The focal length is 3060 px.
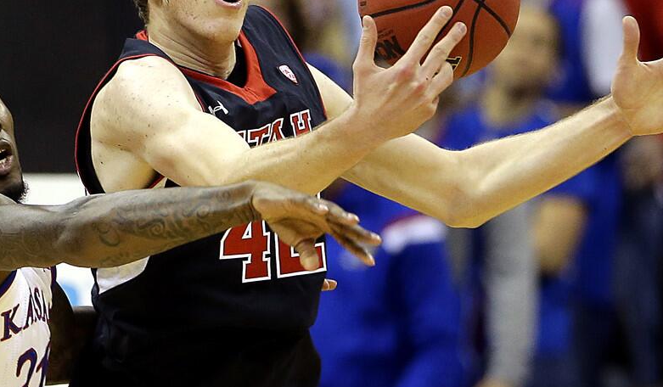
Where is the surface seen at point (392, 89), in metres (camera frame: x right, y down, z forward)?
(0.14, -0.24, 6.97)

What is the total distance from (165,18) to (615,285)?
7.72 m

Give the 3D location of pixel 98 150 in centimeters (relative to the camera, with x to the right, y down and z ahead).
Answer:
(-63, -12, 829)

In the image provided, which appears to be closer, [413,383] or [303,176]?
[303,176]

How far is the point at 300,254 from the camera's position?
6.26 m

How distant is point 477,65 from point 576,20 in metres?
7.18

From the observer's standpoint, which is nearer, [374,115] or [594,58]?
[374,115]

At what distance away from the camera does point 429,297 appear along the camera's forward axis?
1391 centimetres

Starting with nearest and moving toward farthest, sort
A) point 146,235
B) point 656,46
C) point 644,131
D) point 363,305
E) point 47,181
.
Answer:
point 146,235 → point 644,131 → point 47,181 → point 363,305 → point 656,46

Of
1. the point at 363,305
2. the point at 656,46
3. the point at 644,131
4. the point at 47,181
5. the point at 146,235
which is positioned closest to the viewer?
the point at 146,235

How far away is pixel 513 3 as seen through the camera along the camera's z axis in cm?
886

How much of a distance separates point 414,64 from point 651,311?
9.24 meters

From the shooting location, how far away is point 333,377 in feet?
46.1

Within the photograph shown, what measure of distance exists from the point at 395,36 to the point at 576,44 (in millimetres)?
7450

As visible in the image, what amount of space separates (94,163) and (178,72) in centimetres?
46

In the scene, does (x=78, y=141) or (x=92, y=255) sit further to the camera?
(x=78, y=141)

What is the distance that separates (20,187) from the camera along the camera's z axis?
853 centimetres

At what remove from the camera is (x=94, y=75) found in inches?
465

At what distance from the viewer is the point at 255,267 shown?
8203mm

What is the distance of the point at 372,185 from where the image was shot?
9098mm

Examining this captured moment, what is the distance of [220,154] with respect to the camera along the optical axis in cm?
733

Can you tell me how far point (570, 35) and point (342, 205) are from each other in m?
2.37

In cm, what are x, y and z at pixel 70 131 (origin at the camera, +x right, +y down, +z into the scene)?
(-101, -24, 1177)
